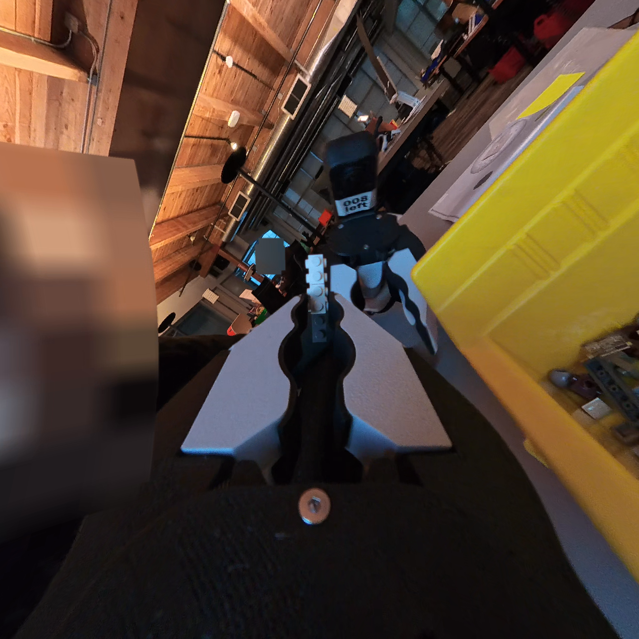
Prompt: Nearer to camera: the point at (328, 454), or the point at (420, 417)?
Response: The point at (420, 417)

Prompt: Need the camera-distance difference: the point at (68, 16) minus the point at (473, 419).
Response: 203.8 centimetres

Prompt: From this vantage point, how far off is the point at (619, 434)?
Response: 11.2 centimetres

